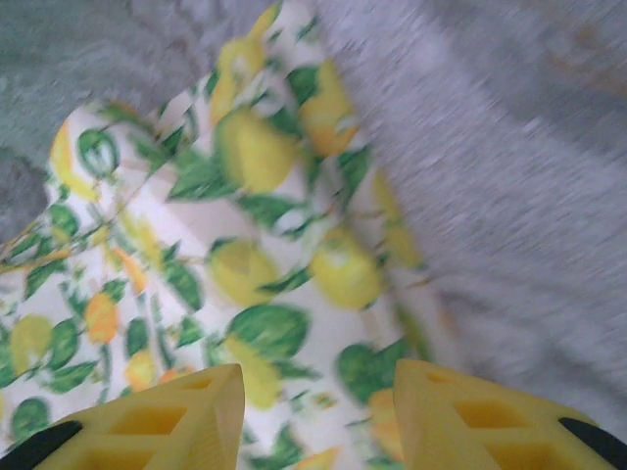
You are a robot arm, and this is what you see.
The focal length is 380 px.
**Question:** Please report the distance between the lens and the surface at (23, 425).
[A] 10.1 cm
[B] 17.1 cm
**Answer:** B

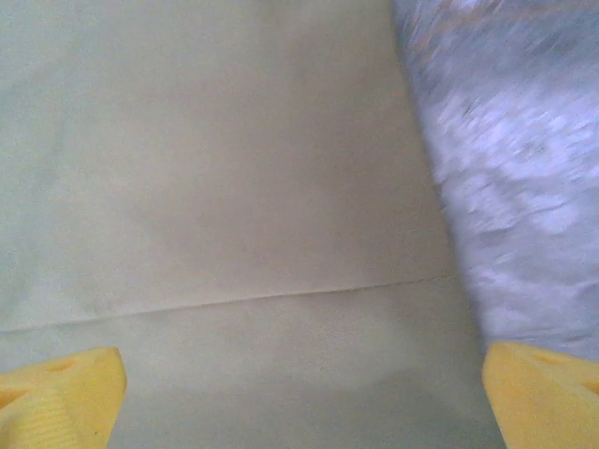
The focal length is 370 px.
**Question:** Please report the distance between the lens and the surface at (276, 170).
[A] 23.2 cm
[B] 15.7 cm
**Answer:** B

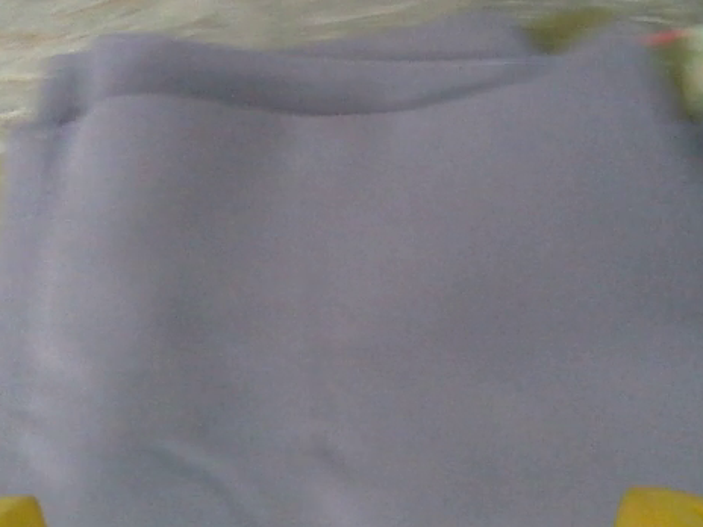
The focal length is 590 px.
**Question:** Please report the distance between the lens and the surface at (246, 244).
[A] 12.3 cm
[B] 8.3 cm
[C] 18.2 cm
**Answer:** C

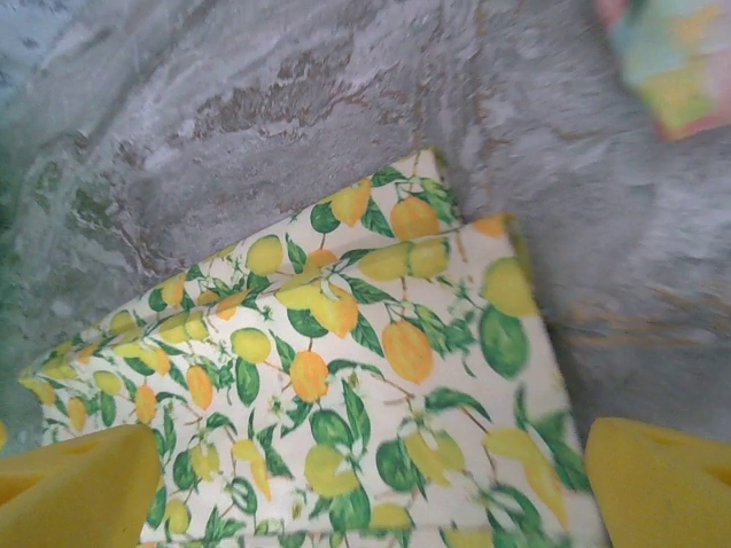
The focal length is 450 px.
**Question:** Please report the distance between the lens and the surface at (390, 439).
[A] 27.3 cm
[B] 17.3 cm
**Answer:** B

